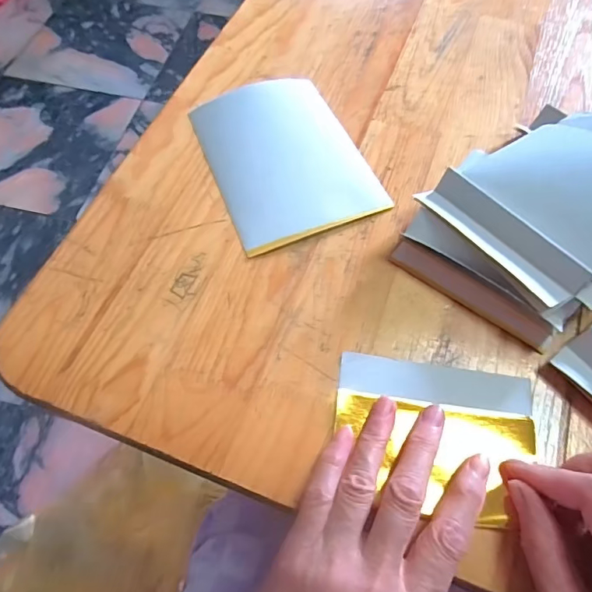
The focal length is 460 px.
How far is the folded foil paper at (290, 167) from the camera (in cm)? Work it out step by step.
Opposite edges: (256, 82), (319, 232)
True span: about 12.9 cm
Span in pixels = sqrt((319 - 256)^2 + (232 - 82)^2) = 163 px
Depth = focal length * true span / span in pixels = 460 * 12.9 / 163 = 36.4 cm
